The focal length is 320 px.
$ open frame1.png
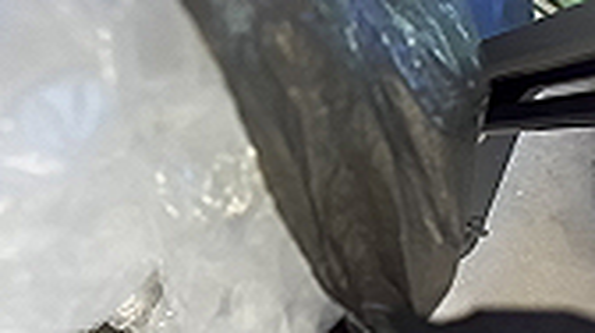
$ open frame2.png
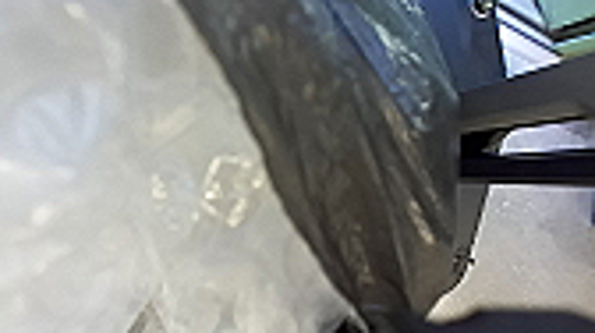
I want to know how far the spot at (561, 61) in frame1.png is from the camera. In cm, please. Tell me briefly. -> Looks like 19.8 cm.
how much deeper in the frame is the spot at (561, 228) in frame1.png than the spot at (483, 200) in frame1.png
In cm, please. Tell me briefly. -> 59.9 cm.
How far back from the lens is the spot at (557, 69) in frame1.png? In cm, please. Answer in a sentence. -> That's 20.3 cm.
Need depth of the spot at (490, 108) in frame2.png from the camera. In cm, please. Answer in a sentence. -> The spot at (490, 108) in frame2.png sits about 21.7 cm away.
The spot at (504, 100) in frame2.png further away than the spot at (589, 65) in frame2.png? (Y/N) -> Y
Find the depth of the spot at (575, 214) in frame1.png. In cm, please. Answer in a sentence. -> I'd estimate 116.4 cm.
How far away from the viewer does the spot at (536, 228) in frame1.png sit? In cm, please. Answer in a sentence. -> It's roughly 111.9 cm from the lens.
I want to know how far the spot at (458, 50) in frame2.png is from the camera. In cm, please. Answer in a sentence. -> I'd estimate 56.1 cm.
